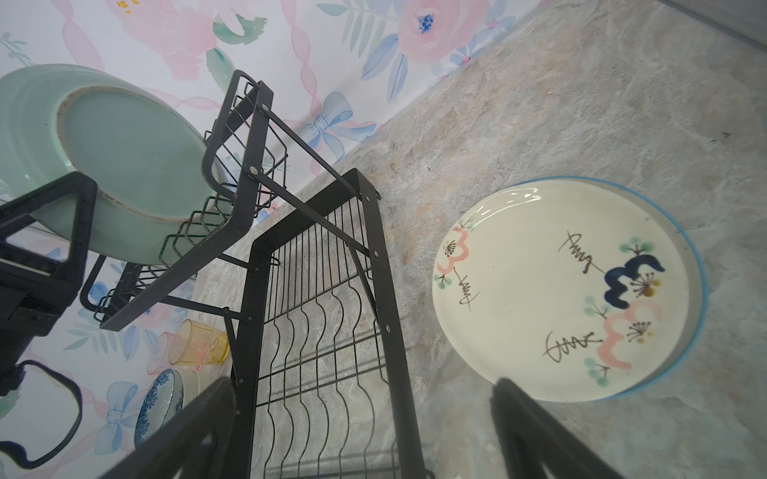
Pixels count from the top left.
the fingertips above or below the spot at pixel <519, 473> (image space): above
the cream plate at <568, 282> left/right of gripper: right
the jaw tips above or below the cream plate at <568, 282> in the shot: below
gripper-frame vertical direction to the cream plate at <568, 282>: down
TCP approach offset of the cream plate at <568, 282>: 14.6 centimeters
